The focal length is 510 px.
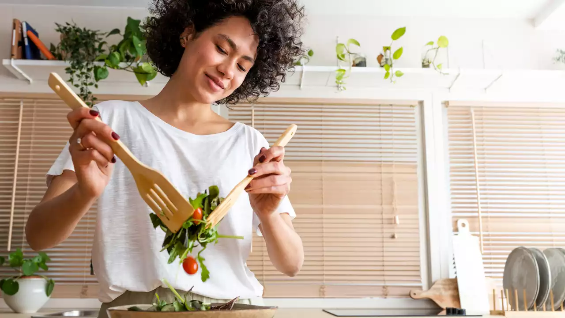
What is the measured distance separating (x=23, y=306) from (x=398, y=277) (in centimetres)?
171

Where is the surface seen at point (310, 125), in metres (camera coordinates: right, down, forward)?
(0.14, -0.17, 2.60)

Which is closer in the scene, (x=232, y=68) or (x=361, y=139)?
(x=232, y=68)

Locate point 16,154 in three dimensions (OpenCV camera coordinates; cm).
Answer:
(-129, -2, 247)

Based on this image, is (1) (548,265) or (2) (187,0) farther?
(1) (548,265)

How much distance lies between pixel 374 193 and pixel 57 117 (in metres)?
1.62

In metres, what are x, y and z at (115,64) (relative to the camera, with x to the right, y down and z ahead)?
(-0.75, -0.42, 2.28)

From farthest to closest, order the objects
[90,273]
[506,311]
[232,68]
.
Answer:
[90,273], [506,311], [232,68]

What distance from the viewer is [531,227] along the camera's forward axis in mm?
2568

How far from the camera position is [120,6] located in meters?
2.65

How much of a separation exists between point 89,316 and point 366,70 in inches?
66.4

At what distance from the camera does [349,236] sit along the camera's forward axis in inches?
99.1

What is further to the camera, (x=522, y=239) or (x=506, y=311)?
(x=522, y=239)

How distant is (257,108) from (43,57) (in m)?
1.04

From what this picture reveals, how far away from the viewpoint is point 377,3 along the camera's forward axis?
263 centimetres

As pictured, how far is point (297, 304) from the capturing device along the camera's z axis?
7.96 ft

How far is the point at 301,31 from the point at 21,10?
203 centimetres

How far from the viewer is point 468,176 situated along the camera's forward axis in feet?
8.52

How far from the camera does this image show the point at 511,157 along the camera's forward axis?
263cm

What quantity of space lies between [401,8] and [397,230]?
1152 mm

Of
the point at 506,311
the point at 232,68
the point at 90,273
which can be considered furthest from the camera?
the point at 90,273

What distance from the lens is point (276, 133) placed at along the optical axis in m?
2.60

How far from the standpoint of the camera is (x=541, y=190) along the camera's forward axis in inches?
102
